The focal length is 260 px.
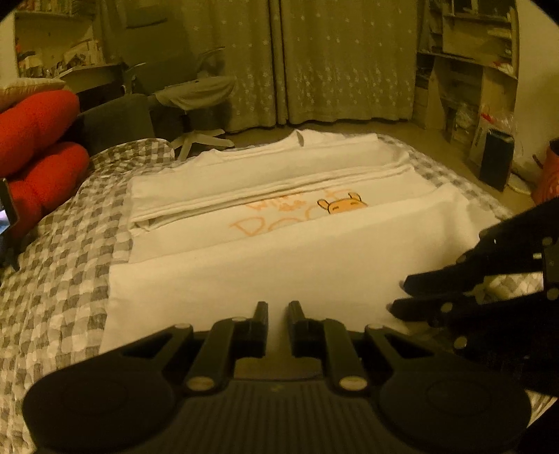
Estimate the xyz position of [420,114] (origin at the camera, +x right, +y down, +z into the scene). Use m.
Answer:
(1.242, -1.140, 1.787)

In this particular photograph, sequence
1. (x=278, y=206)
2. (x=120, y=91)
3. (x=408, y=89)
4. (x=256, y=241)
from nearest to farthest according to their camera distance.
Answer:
1. (x=256, y=241)
2. (x=278, y=206)
3. (x=120, y=91)
4. (x=408, y=89)

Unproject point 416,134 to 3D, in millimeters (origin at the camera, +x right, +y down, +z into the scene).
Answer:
(1094, -868, 1688)

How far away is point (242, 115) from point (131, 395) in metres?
1.907

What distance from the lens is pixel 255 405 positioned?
0.051 meters

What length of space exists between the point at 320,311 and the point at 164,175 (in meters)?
0.263

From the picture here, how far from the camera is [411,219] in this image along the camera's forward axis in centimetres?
22.8

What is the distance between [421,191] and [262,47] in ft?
5.615

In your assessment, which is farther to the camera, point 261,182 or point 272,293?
point 261,182

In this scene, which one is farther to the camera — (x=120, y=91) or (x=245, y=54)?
(x=245, y=54)

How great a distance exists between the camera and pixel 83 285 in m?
0.193

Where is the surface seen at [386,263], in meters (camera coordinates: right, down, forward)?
(0.086, 0.013, 0.193)

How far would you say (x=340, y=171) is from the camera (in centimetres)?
28.3

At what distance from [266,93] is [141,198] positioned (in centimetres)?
167.5

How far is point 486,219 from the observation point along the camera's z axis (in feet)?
0.679

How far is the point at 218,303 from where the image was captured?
0.174 meters

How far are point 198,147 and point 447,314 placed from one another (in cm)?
164.2

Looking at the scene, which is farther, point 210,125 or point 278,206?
point 210,125

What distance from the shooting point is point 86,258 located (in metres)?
0.221

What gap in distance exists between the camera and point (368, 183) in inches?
11.19

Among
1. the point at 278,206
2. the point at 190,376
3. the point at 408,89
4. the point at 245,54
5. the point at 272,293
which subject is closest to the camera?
the point at 190,376

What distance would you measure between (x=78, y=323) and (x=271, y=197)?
0.740ft

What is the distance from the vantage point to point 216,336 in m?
0.083
